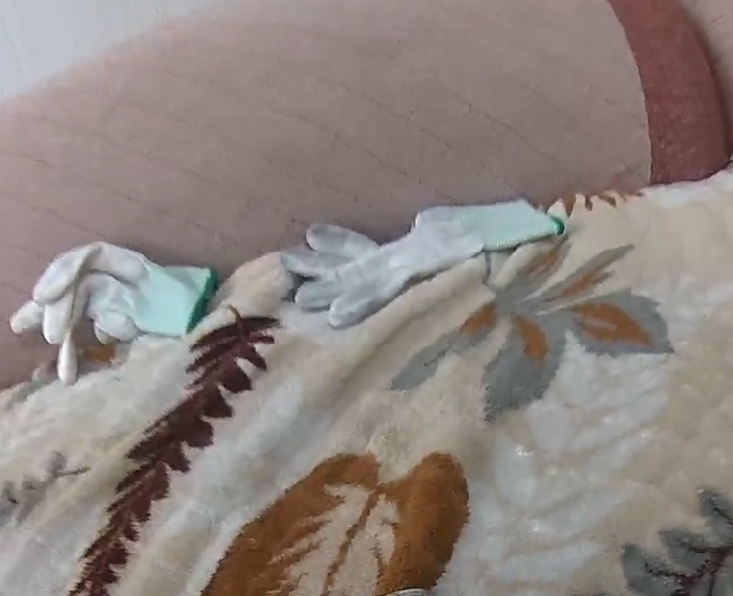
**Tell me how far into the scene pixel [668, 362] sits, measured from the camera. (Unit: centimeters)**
27.4 centimeters

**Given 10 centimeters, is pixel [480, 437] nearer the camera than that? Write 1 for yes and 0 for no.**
0

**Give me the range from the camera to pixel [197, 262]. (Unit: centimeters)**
43.4 centimeters

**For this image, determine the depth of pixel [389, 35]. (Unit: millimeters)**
429 millimeters

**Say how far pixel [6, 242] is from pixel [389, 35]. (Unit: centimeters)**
32.9 centimeters

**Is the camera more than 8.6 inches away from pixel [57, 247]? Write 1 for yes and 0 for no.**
1

